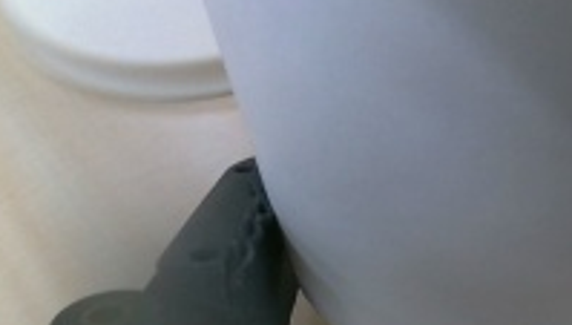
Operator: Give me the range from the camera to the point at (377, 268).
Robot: 7 cm
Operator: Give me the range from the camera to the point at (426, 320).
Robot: 7 cm
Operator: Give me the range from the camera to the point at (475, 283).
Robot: 6 cm
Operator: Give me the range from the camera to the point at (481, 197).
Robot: 5 cm
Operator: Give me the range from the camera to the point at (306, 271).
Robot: 8 cm
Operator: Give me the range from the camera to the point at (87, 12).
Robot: 15 cm
